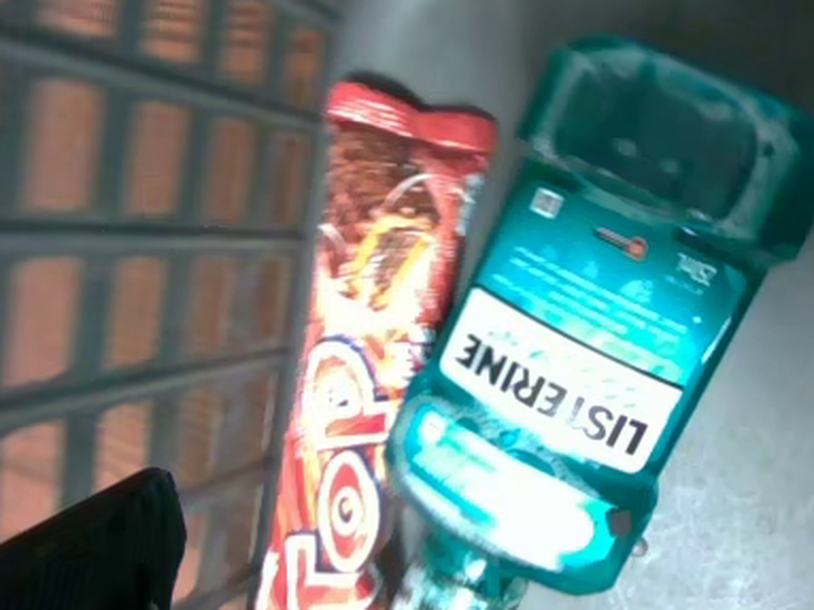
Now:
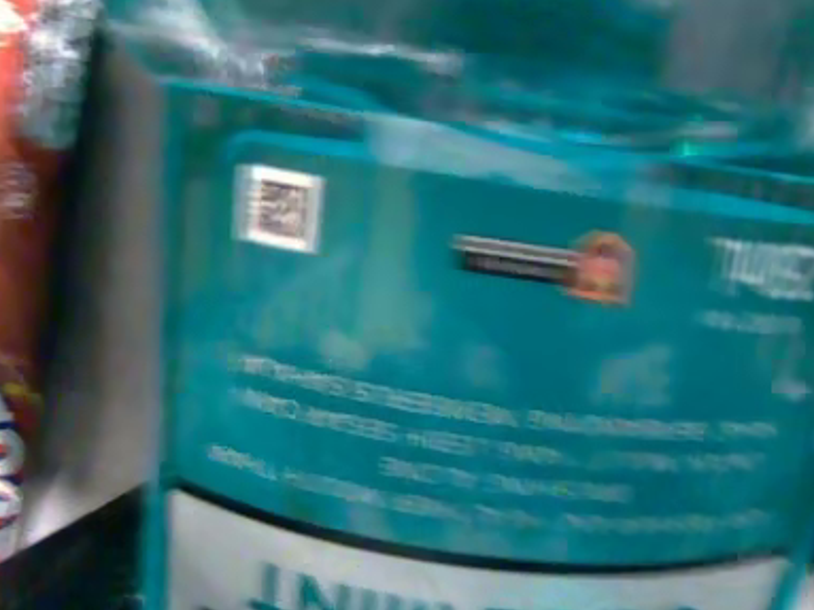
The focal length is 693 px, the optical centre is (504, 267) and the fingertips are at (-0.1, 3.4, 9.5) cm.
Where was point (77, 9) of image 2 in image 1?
[476, 185]
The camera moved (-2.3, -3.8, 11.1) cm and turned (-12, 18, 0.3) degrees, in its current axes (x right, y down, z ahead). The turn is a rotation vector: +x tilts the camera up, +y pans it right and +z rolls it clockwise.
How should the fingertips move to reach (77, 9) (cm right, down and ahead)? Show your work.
Match in image 1: (476, 185)
Lens distortion: small
Without the rotation = (476, 185) rotated by (12, -18, -0.3) degrees = (238, 20)
Disparity in x = 238 - 77 = 161 px
Pixels from centre = 238 - 504 = -266 px
Depth = (focal length * move right - pixels from centre * move ahead) / disparity = (693 * (-2.3) - (-266) * 11.1) / 161 = (-1593.9 - (-2952.6)) / 161 = 1358.7 / 161 = 8.4 cm
Right of the camera = (x - centre x) * depth / focal length = (77 - 504) * 8.4 / 693 = -5.2 cm
Down from the camera = (y - centre y) * depth / focal length = (9 - 267) * 8.4 / 693 = -3.1 cm
Offset = (right, down, depth) - fingertips = (-5.2, -3.1, 8.4) - (-0.1, 3.4, 9.5) = (-5.1, -6.5, -1.1) cm
Between the fingers? no
